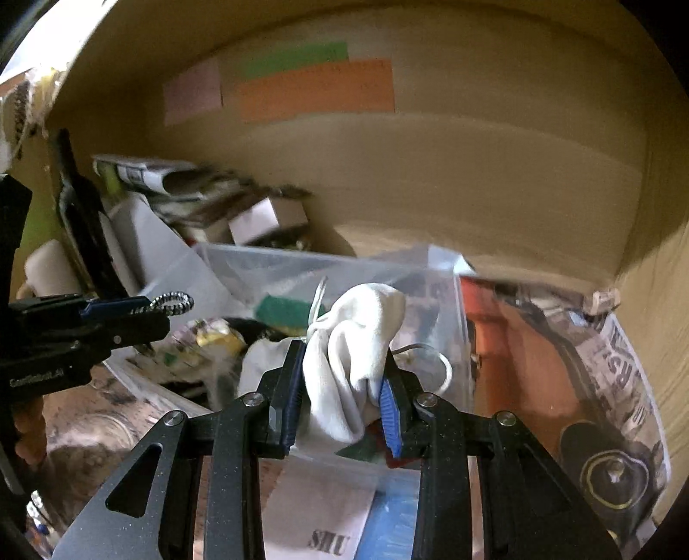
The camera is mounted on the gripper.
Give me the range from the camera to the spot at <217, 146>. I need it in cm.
About 32.8 cm
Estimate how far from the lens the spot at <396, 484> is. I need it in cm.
About 12.6 cm
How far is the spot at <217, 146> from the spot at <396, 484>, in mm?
About 442 mm
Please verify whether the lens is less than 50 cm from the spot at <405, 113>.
Yes
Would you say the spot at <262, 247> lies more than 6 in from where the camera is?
Yes
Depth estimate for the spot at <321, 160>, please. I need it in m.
About 0.293 m
